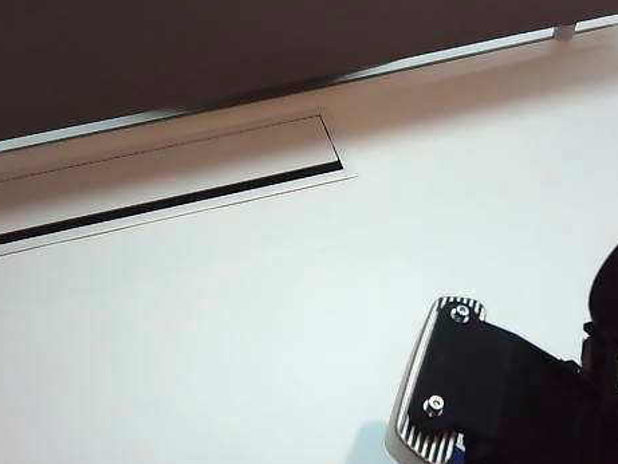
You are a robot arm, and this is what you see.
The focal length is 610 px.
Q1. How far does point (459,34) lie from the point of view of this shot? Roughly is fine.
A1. Its depth is about 70 cm.

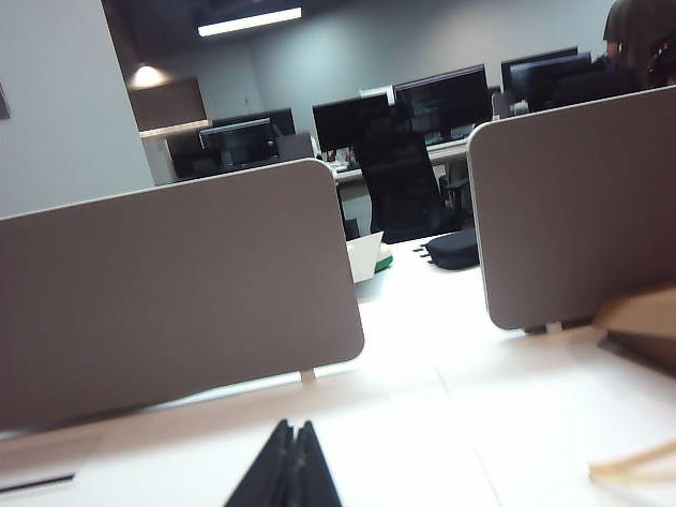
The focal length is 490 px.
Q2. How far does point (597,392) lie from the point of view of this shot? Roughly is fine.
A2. Its depth is about 63 cm.

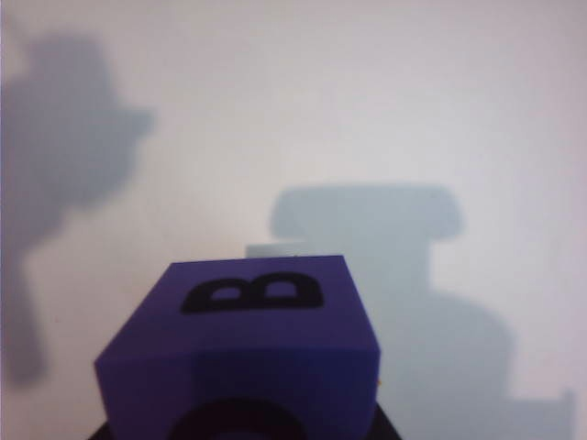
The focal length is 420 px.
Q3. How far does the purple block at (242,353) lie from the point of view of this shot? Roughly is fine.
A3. Its depth is about 8 cm.

